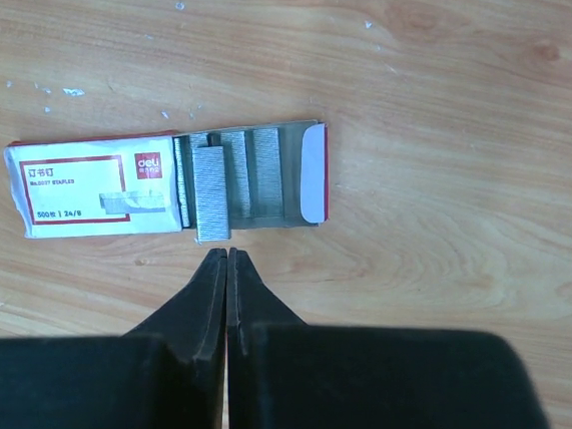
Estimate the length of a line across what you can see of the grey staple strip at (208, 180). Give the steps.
Physical size ≈ 3.5 cm
Edge pixels: (206, 148), (213, 240)
Size in the image = sqrt((213 - 206)^2 + (240 - 148)^2) = 92 px
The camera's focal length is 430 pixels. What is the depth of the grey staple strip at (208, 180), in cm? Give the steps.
Distance = focal length * physical size / size in the image = 430 * 3.5 / 92 = 16.4 cm
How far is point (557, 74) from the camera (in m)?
0.15
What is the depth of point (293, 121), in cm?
16.0
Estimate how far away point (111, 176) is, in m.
0.17
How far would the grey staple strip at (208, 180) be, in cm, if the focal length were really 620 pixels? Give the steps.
Distance = focal length * physical size / size in the image = 620 * 3.5 / 92 = 23.6 cm
